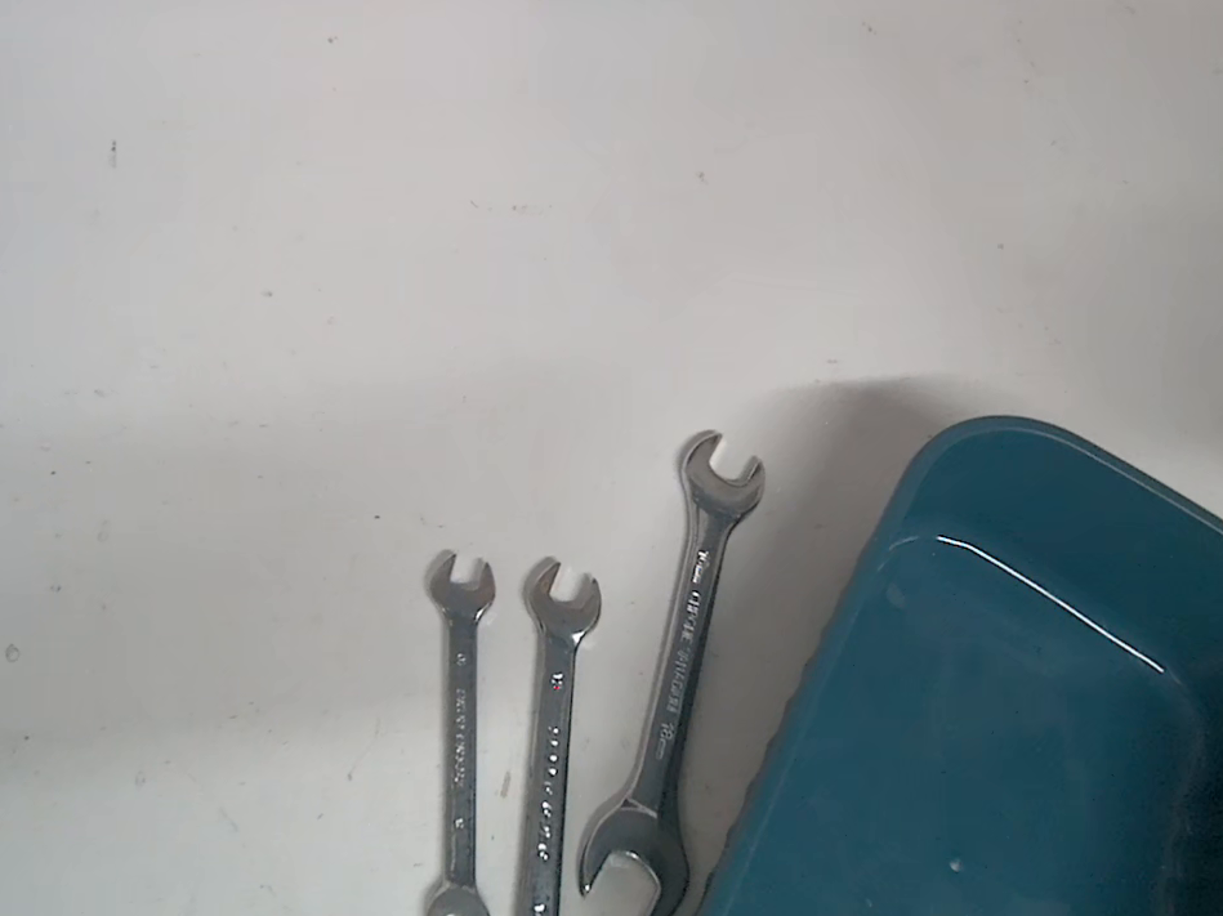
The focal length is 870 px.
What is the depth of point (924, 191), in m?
0.431
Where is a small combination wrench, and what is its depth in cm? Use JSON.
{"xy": [462, 601], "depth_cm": 31.4}
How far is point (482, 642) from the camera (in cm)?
31.1
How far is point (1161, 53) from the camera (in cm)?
50.0
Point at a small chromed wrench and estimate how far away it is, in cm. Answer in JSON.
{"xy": [633, 831], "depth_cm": 29.0}
